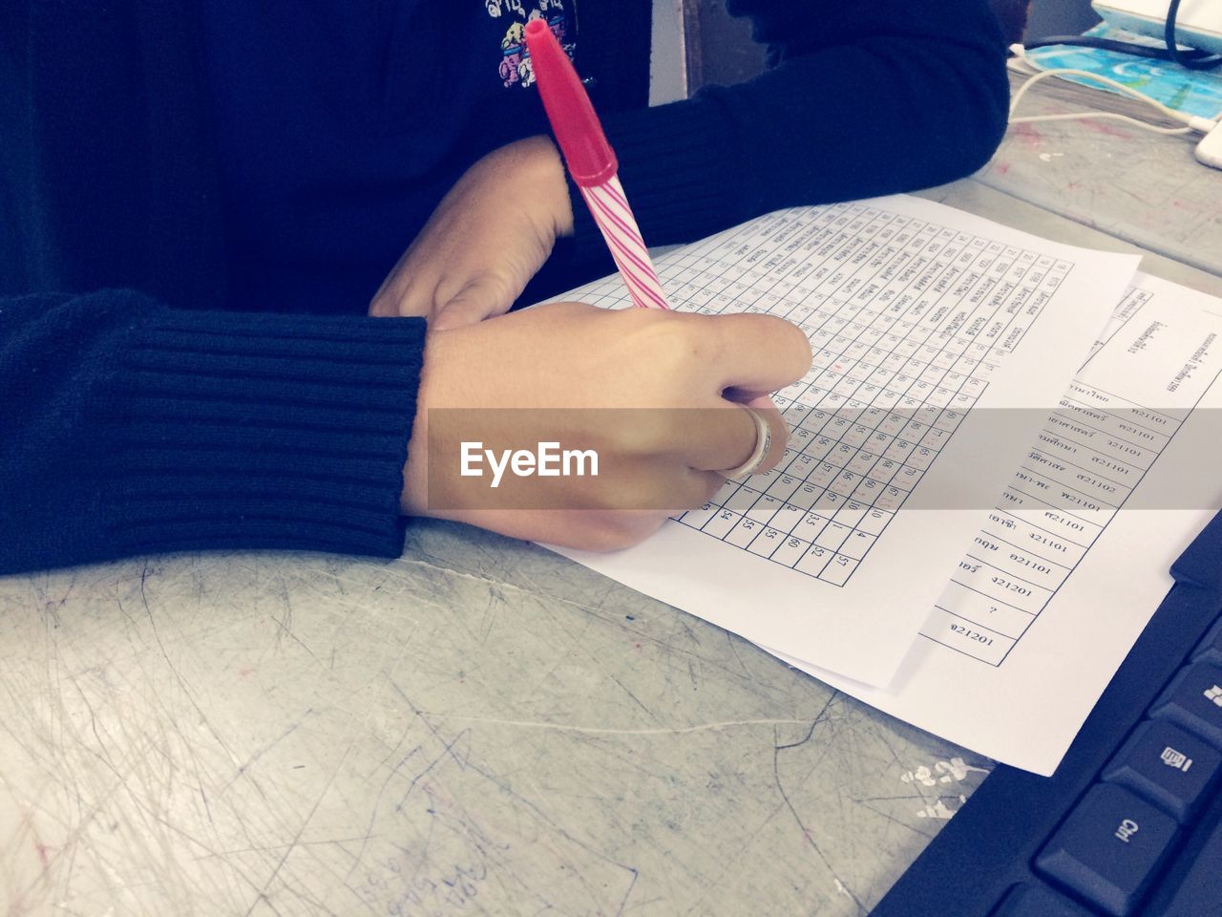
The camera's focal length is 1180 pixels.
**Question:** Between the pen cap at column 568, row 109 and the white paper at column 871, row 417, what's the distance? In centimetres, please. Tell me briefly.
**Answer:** Estimated: 14.3 cm.

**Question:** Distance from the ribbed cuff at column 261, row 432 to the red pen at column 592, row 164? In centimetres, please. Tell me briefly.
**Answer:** Looks like 13.4 cm.

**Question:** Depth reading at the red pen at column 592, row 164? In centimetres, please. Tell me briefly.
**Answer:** 37.7 cm from the camera.

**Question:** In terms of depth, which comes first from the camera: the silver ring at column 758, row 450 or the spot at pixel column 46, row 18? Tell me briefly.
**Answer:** I'd say the silver ring at column 758, row 450.

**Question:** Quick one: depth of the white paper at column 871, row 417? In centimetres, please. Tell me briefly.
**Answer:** Approximately 40.3 cm.

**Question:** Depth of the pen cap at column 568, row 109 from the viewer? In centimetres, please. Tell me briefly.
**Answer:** 37.0 cm from the camera.

